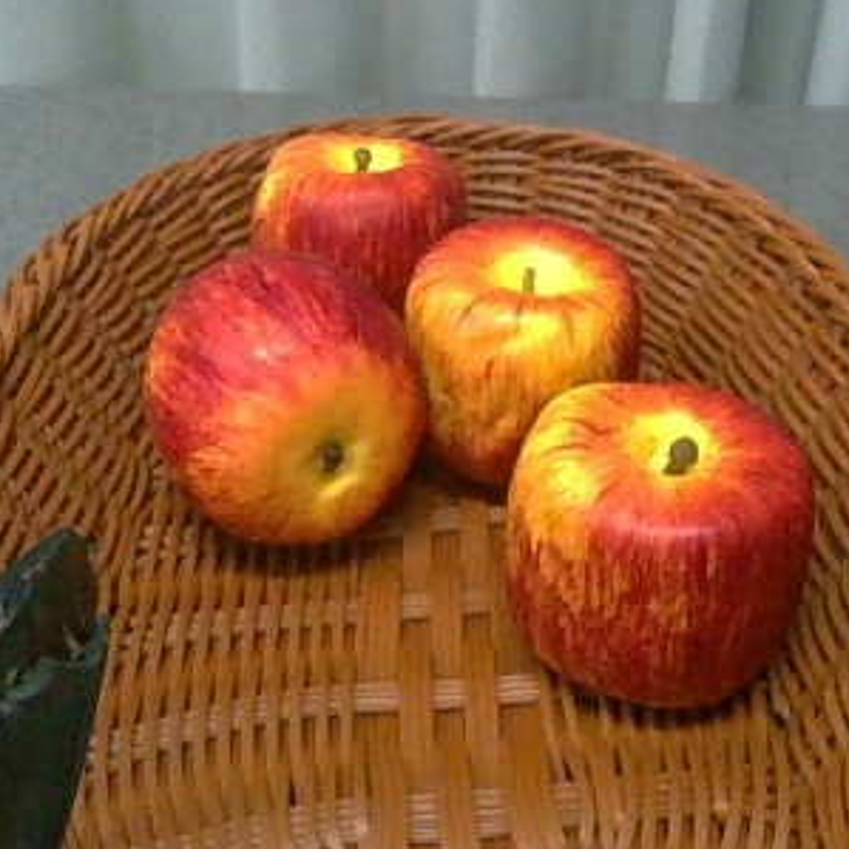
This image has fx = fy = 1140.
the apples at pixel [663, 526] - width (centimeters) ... 6.5
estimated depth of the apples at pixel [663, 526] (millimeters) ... 231
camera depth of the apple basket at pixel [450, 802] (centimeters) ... 24.0
